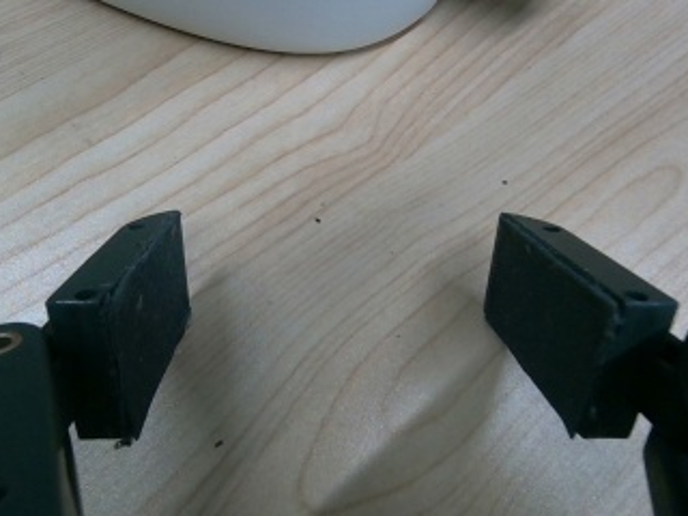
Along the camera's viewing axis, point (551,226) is 91 mm out.
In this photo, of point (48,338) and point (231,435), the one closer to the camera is point (48,338).
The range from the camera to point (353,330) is 104 mm.
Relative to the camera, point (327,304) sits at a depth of 107 mm.
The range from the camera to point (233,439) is 92 mm.
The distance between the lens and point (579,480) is 95 mm.
